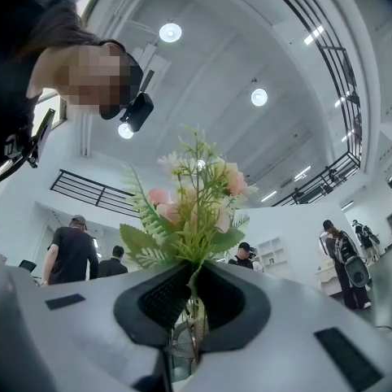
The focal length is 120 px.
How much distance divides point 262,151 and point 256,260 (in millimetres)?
4682

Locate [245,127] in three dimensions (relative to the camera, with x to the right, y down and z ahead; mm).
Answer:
(1960, -2764, 4370)

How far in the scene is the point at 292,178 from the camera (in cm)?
607.7

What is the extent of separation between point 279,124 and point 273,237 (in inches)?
176.72

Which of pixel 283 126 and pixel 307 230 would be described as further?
pixel 283 126

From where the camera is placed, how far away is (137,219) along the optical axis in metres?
3.27

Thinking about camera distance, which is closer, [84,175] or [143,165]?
[84,175]

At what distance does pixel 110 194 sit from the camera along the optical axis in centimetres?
335.8

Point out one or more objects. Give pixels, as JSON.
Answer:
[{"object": "bouquet", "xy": [189, 205]}, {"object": "stems", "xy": [192, 299]}]

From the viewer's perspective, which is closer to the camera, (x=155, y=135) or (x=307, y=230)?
(x=307, y=230)

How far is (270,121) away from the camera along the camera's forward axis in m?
4.07

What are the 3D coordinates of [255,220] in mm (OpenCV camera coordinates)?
(1869, 771, 3567)

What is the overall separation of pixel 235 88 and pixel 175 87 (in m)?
1.95

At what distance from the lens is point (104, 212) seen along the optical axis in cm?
287.9

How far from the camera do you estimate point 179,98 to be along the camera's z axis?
350.7cm

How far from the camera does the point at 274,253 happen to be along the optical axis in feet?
8.93

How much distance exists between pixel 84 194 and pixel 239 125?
591.0 centimetres

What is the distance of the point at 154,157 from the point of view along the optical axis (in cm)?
524.5
